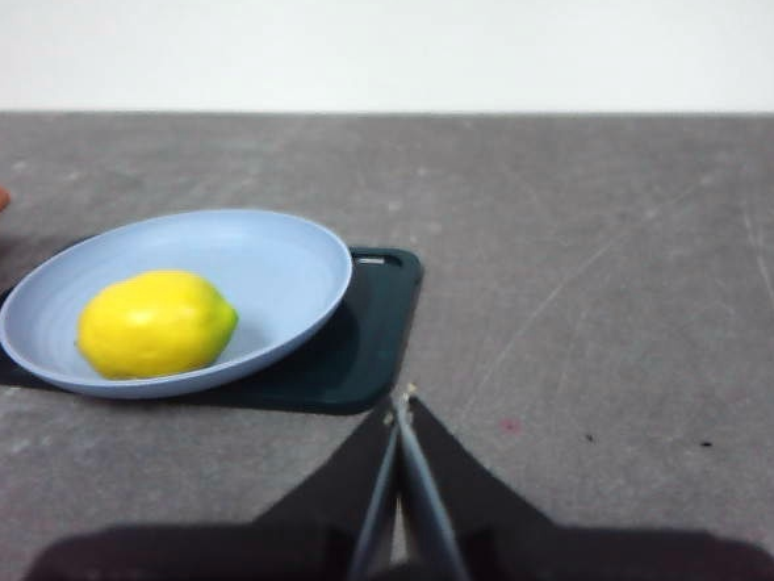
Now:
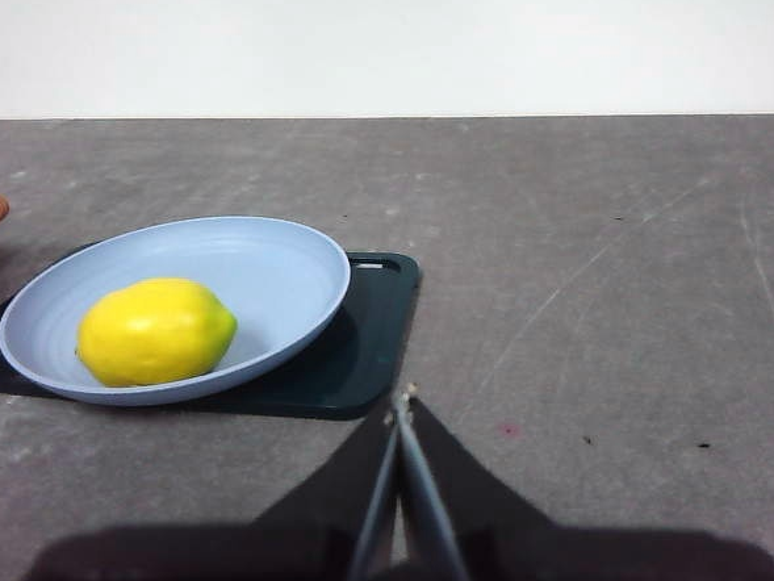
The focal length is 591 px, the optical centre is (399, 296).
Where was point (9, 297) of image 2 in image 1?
[9, 288]
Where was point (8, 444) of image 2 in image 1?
[7, 436]
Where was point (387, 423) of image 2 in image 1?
on the gripper
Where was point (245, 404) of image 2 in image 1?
[245, 398]
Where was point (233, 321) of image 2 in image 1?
[233, 314]
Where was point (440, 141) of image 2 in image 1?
[443, 137]
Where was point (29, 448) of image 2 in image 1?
[28, 440]
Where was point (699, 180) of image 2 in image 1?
[702, 179]
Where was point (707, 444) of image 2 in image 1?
[709, 443]
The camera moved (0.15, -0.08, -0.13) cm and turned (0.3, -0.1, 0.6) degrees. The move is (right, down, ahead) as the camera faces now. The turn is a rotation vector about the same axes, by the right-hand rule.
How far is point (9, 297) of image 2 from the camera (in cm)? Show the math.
Match in image 1: (9, 288)
Lens distortion: small
Corrected for the turn = (9, 288) rotated by (-0.3, 0.1, -0.6) degrees = (10, 295)
Disparity in y = 295 − 297 = -2 px, too small to triangulate
Depth by eye ≈ 40.7 cm
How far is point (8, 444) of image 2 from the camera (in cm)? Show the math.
Match in image 1: (7, 436)
Lens distortion: small
Corrected for the turn = (7, 436) rotated by (-0.3, 0.1, -0.6) degrees = (9, 443)
Disparity in x = 9 − 8 = 1 px, too small to triangulate
Depth by eye ≈ 29.6 cm
